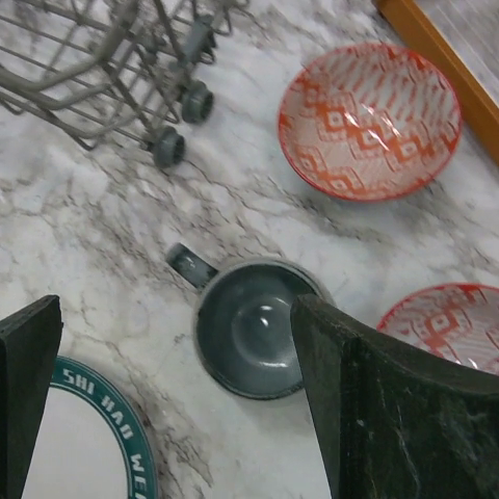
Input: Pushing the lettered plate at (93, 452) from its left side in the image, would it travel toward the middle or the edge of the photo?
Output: The middle.
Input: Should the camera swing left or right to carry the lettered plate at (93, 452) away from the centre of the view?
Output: Right.
